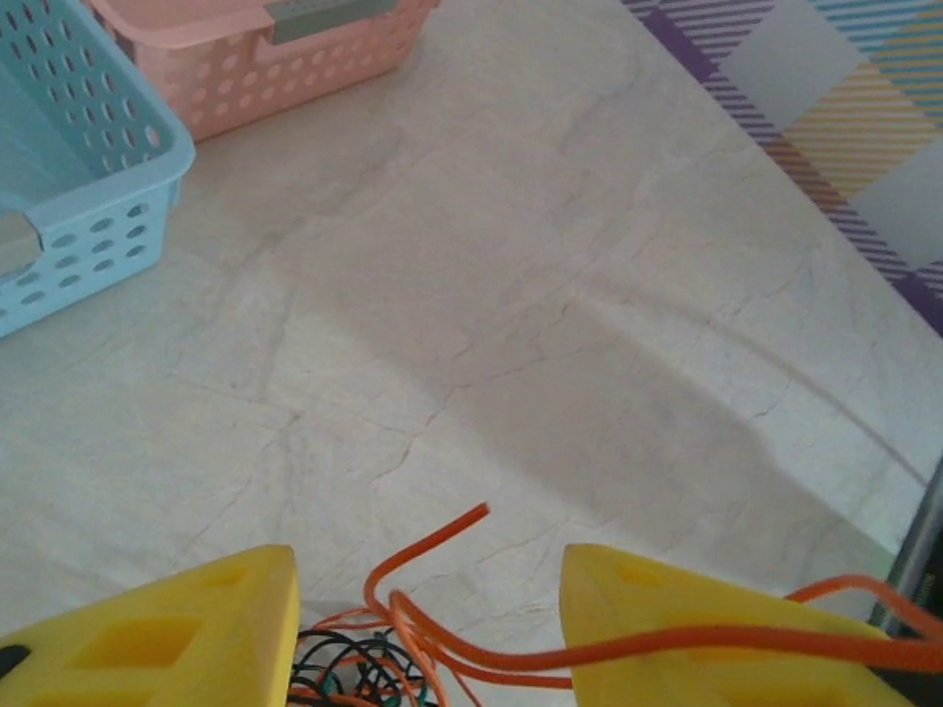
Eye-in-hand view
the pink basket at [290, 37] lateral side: left
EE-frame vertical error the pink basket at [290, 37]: 2.9 inches up
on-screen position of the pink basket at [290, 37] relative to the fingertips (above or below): above
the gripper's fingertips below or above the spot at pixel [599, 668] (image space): above
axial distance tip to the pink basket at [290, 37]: 10.0 inches
